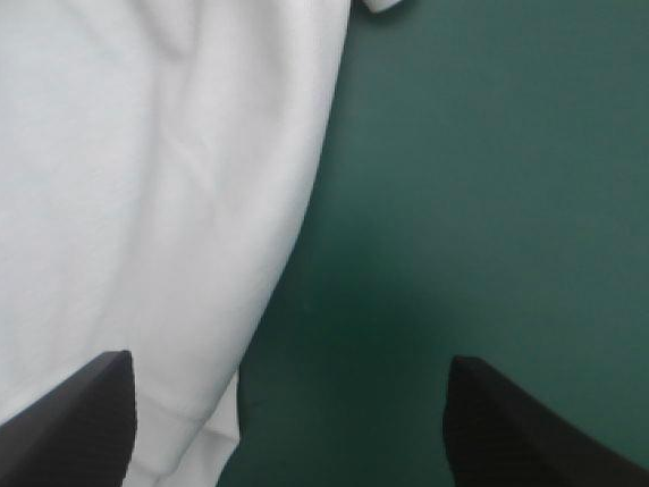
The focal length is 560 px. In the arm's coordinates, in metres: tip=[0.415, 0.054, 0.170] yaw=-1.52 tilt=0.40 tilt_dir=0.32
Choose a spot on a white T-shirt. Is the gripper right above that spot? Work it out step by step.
White T-shirt: pixel (120, 148)
Where the gripper would land: (312, 340)
Gap right in the image: about -0.073 m
Gap up in the image: about 0.069 m
Image right, in the arm's axes = (cos(yaw), sin(yaw)) = (cos(-1.52), sin(-1.52)) = (0.051, -0.999)
Image up, in the arm's axes = (-sin(yaw), cos(yaw)) = (0.999, 0.051)
Move = gap right * image right + gap up * image up = -0.073 * (0.051, -0.999) + 0.069 * (0.999, 0.051) = (0.065, 0.076) m
Goal = tip + move = (0.415, 0.054) + (0.065, 0.076) = (0.480, 0.130) m
Distance to move = sqrt(0.065^2 + 0.076^2) = 0.100 m
Lined up (within 0.02 m)? 0.100 >= 0.02, so no
